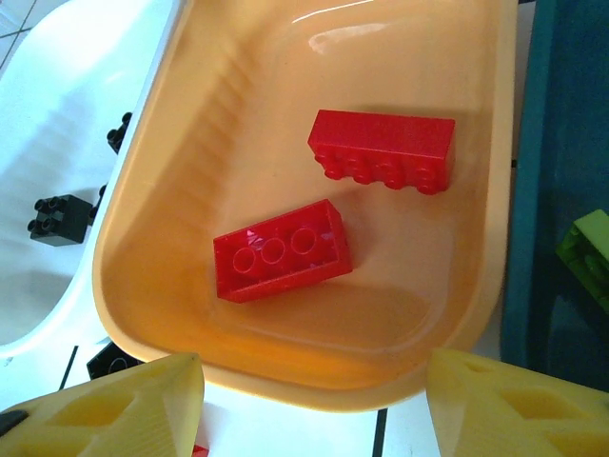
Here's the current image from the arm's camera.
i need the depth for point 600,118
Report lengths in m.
About 0.162 meters
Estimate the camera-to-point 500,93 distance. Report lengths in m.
About 0.117 meters
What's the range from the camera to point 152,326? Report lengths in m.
About 0.157 meters
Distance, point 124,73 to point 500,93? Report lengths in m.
About 0.309 meters
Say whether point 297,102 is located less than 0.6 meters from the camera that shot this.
Yes
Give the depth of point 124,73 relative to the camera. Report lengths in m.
About 0.318 meters
